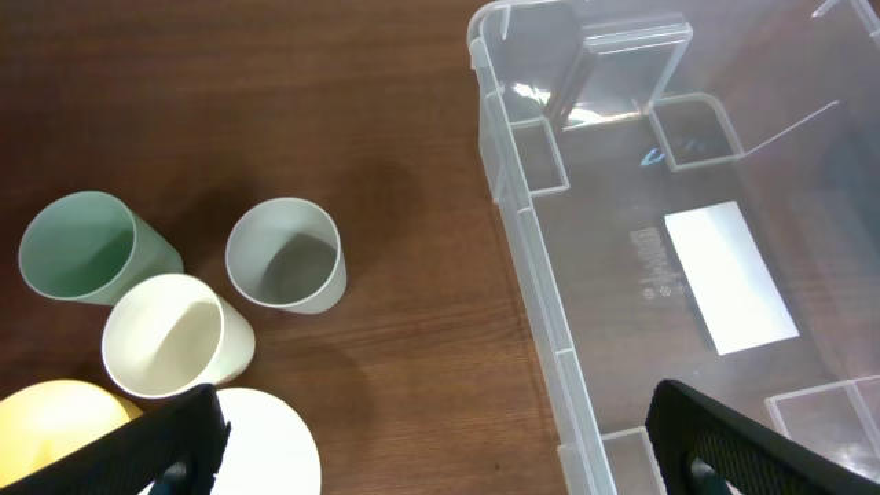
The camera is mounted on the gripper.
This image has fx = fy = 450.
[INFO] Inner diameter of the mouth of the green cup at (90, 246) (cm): 7.4
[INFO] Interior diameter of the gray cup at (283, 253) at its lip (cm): 7.2
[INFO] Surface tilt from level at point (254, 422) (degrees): 48
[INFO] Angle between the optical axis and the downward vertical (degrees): 19
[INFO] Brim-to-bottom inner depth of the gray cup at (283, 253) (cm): 8.2
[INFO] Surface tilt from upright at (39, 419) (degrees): 23
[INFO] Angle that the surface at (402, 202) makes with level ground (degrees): 0
